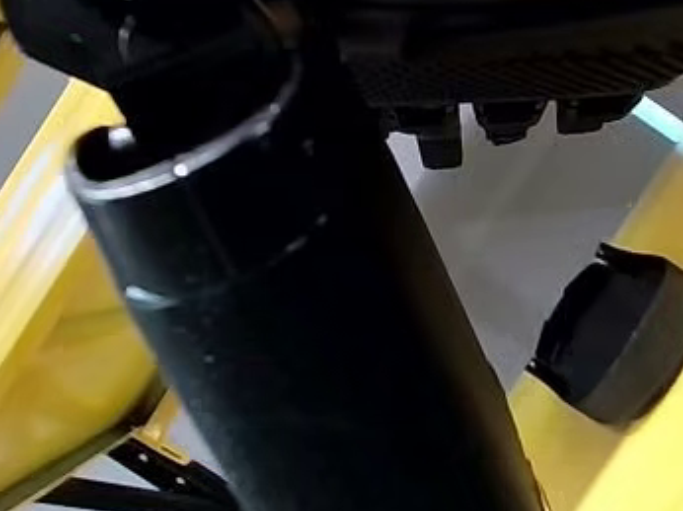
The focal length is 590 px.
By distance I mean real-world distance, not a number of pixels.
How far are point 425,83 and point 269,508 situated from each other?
5.1 centimetres

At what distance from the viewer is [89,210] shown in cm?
5.9

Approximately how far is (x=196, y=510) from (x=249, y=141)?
0.814m

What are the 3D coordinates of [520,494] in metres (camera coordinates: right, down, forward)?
(0.023, 0.030, 0.072)

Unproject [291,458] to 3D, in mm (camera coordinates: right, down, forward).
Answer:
(-5, 21, 62)

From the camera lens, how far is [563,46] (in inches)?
2.26

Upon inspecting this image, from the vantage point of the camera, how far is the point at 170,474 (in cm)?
82.3

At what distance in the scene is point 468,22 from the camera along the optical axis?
53 mm

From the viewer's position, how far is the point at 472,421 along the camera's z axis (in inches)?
2.52

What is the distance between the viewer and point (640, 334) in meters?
0.374

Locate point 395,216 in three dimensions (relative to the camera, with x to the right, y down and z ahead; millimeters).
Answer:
(6, -4, 61)

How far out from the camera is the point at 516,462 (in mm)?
72

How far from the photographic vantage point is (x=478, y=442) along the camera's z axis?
6.4 cm

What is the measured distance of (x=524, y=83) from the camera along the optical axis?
0.068 metres

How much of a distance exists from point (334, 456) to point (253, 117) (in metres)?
0.034

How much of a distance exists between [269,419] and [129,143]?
31 millimetres
